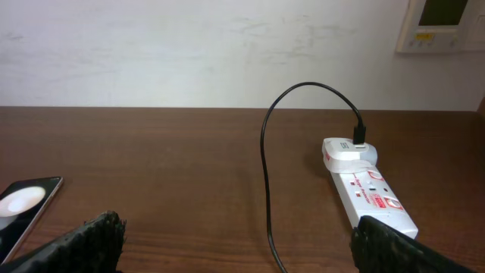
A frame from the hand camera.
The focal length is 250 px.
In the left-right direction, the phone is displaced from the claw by 30.4 cm left.
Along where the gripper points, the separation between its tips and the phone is 20.3 cm.
